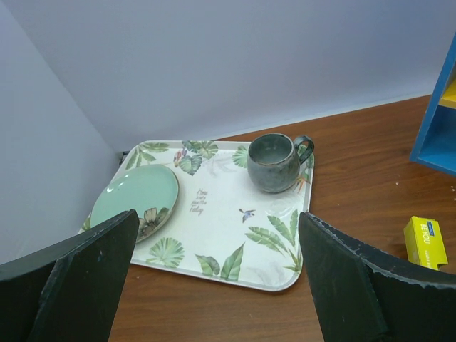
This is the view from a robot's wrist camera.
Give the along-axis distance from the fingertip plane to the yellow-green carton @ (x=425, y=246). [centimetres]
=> 7.9
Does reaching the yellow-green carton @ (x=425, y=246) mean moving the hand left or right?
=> right
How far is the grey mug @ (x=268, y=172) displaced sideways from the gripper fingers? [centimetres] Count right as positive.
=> 7.1
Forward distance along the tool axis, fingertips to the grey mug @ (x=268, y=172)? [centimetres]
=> 23.5
